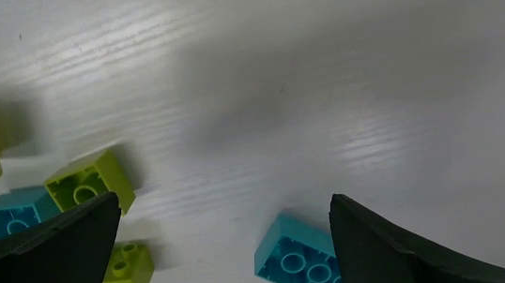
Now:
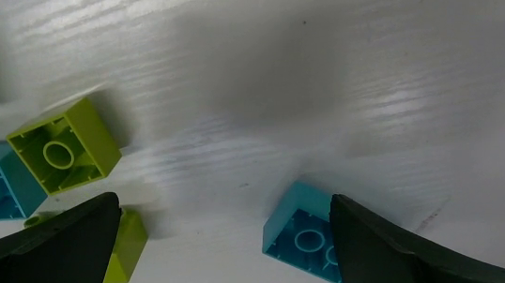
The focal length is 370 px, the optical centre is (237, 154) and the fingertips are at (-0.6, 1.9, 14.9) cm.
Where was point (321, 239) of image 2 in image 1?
[303, 261]
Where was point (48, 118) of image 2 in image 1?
[80, 167]
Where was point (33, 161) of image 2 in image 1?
[64, 203]
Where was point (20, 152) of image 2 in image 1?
[54, 195]
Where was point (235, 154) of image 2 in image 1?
[229, 192]
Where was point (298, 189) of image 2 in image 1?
[281, 220]
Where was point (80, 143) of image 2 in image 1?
[105, 187]
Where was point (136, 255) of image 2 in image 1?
out of view
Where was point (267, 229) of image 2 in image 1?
[257, 255]
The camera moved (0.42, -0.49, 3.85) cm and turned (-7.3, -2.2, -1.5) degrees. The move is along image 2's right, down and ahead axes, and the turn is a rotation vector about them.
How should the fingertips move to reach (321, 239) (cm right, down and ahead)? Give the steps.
In image 1: (303, 261)
Lens distortion: small
With the camera's turn undone = (303, 261) rotated by (7.3, 2.2, 1.5) degrees = (314, 214)
Parallax in y = 214 - 239 = -25 px
Pixels from centre = 214 - 154 = 60 px
Depth = (focal length * move down - pixels from centre * move ahead) / parallax = (370 * (-0.49) - 60 * 3.85) / (-25) = (-181.3 - 231) / (-25) = -412.3 / (-25) = 16.5 cm
Right of the camera = (x - centre x) * depth / focal length = (321 - 237) * 16.5 / 370 = 3.7 cm
Down from the camera = (y - centre y) * depth / focal length = (239 - 154) * 16.5 / 370 = 3.8 cm
Offset = (right, down, depth) - fingertips = (3.7, 3.8, 16.5) - (-0.6, 1.9, 14.9) = (4.3, 1.9, 1.6) cm
Between the fingers? no
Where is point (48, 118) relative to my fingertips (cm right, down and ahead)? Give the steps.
In image 1: (80, 167)
Lens distortion: small
With the camera's turn undone = (80, 167) rotated by (7.3, 2.2, 1.5) degrees = (96, 116)
Parallax in x = 96 - 48 = 48 px
Pixels from centre = 96 - 237 = -141 px
Depth = (focal length * move right - pixels from centre * move ahead) / parallax = (370 * 0.42 - (-141) * 3.85) / 48 = (155.4 - (-542.85)) / 48 = 698.25 / 48 = 14.5 cm
Right of the camera = (x - centre x) * depth / focal length = (48 - 237) * 14.5 / 370 = -7.4 cm
Down from the camera = (y - centre y) * depth / focal length = (118 - 154) * 14.5 / 370 = -1.4 cm
Offset = (right, down, depth) - fingertips = (-7.4, -1.4, 14.5) - (-0.6, 1.9, 14.9) = (-6.8, -3.3, -0.4) cm
Between the fingers? no
